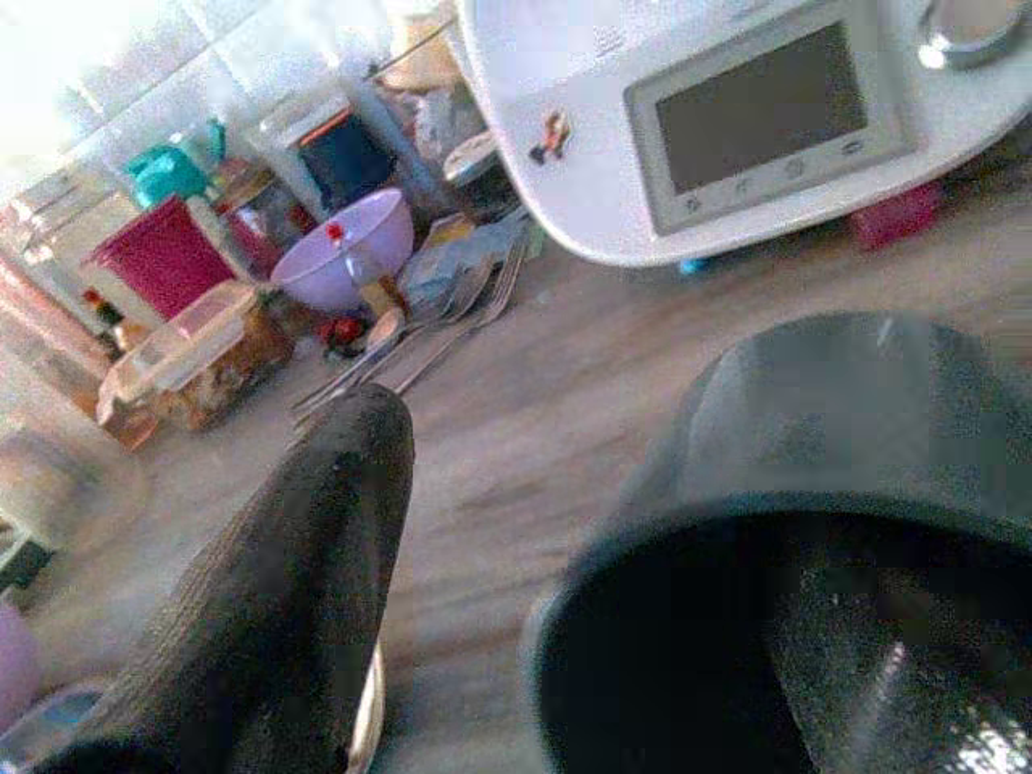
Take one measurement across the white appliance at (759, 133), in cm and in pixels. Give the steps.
Real size ≈ 25.0 cm
Endpoints: (494, 133), (1005, 133)
Size in the image = 1005 − 494 = 511 px
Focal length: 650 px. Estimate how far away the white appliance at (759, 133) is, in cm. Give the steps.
Distance = focal length × real size / size in the image = 650 × 25.0 / 511 = 31.8 cm
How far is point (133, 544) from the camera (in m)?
0.468
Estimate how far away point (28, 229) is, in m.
0.728
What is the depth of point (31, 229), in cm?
72.8
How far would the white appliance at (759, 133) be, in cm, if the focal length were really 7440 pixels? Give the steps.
Distance = focal length × real size / size in the image = 7440 × 25.0 / 511 = 364.0 cm
